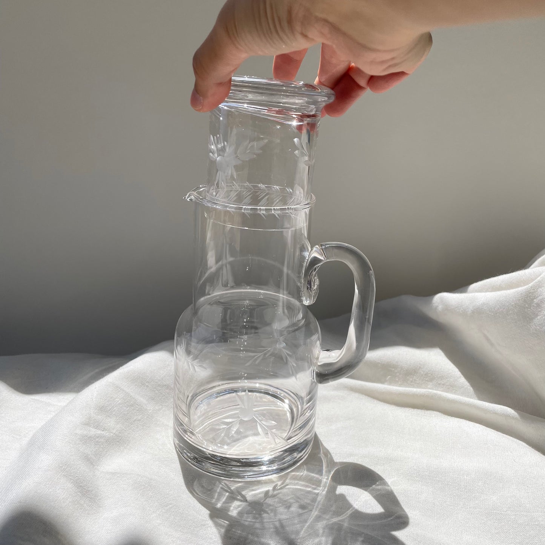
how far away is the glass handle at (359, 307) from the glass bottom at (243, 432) 11.6 cm
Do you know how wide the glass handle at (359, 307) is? 4.5 cm
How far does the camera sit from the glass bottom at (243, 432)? 63.0 cm
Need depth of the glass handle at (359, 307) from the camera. 61.8 cm
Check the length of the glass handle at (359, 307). 8.8 cm
